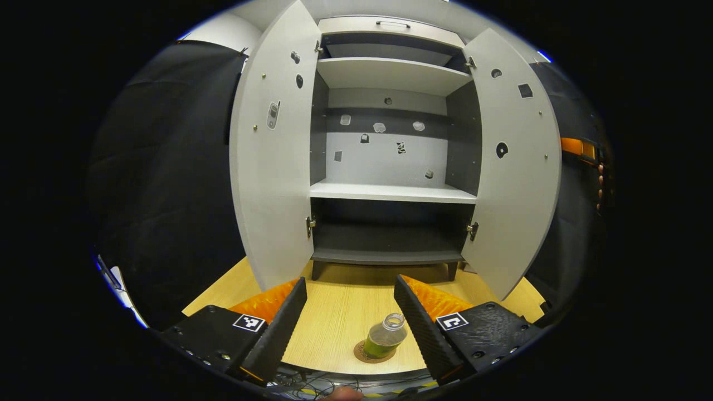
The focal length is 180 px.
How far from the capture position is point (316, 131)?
1.626 feet

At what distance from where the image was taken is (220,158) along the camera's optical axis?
75.5cm

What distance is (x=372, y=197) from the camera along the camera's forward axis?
0.427 meters

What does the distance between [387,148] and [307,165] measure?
1.227 ft

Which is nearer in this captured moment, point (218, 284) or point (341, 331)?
point (341, 331)

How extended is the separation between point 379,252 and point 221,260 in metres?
0.924

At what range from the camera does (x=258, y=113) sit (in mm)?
186

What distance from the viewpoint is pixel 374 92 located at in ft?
1.926

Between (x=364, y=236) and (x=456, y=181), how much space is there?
40.5cm

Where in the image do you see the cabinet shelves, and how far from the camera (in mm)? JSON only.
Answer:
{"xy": [390, 72], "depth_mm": 430}

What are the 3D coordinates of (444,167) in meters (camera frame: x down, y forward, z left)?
(-0.168, 0.664, -0.373)

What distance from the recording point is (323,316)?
375 mm

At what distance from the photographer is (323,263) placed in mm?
622

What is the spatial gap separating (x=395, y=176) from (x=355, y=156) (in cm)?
18.5

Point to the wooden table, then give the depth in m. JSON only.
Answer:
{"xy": [340, 312], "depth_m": 0.397}

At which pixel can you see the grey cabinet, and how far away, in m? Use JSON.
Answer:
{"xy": [390, 192], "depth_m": 0.462}

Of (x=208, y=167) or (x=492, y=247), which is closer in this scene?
(x=492, y=247)

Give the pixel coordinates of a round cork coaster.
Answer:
(361,355)

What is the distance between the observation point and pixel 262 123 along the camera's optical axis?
7.97 inches

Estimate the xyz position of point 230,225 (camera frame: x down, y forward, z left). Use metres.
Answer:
(0.150, 0.876, 0.746)

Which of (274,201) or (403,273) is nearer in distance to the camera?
(274,201)
